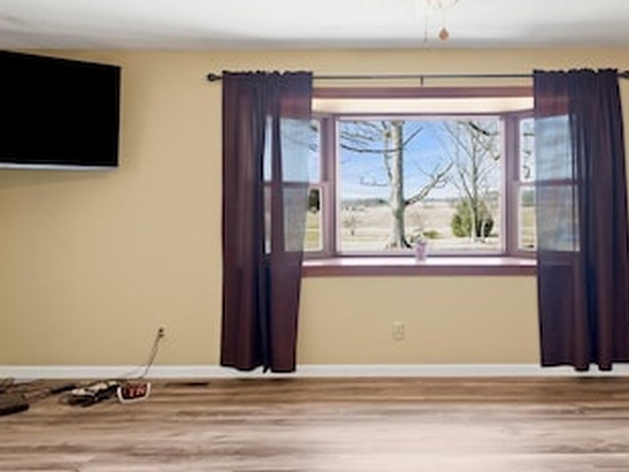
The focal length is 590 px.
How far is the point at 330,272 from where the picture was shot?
4135 millimetres

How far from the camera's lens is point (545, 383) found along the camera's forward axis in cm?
370

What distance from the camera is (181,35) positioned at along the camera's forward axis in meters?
3.84

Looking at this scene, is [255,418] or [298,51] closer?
[255,418]

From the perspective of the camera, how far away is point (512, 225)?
14.2ft

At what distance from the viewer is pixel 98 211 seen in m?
4.37

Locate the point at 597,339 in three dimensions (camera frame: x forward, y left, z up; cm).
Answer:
(371, -190, -70)

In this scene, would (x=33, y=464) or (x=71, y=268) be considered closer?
(x=33, y=464)

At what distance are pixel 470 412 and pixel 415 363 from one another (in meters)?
0.79

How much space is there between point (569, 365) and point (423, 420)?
4.20 feet

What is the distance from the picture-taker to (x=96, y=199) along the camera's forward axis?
14.3 feet

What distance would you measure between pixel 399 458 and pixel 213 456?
0.88 meters

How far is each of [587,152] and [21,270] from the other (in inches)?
155

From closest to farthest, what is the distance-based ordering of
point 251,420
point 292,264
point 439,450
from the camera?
point 439,450 < point 251,420 < point 292,264

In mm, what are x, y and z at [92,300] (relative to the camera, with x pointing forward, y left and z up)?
(4408, 1477, -434)

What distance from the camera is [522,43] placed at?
366 cm

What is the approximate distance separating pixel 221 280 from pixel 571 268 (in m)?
2.38

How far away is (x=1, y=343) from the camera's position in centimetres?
452

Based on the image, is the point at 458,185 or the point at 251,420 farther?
the point at 458,185

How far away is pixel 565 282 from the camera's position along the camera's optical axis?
375 cm

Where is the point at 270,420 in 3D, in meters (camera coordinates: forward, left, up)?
(3.40, 0.22, -1.01)

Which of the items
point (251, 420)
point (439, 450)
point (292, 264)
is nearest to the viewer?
point (439, 450)

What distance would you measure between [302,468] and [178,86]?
8.84 ft
